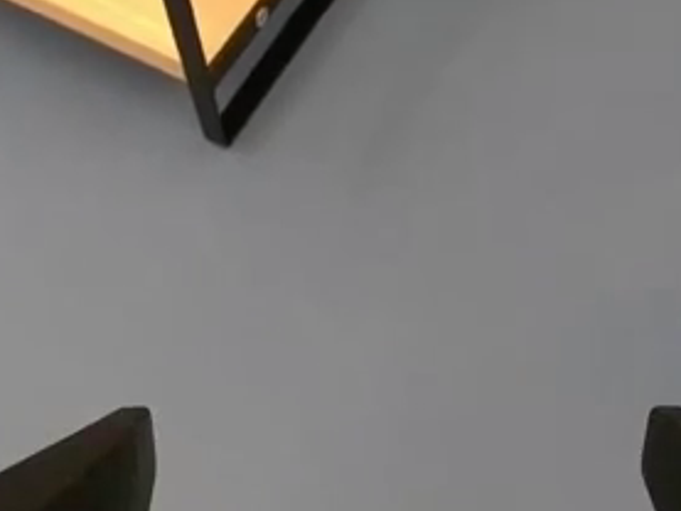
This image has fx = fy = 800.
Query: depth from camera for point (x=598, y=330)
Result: The camera is 28.2 centimetres from point (x=598, y=330).
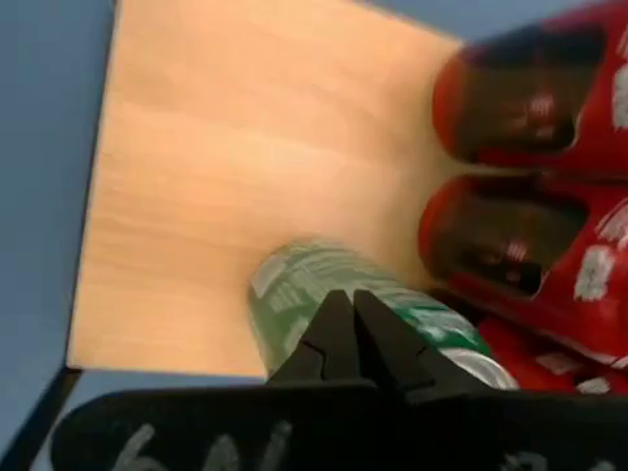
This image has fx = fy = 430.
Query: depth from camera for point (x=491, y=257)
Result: The camera is 18.1 centimetres from point (x=491, y=257).
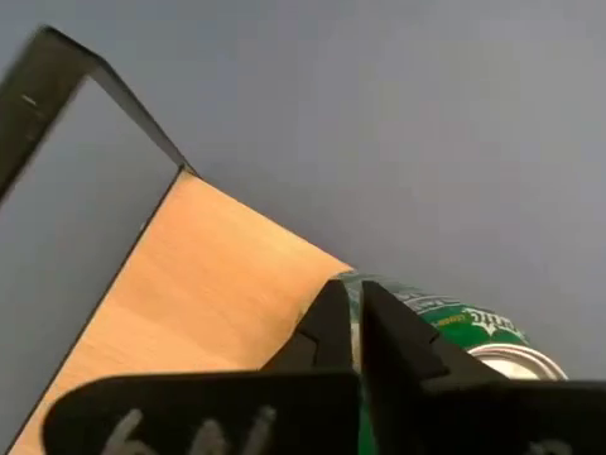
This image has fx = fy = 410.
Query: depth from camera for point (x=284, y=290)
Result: The camera is 21.2 centimetres from point (x=284, y=290).
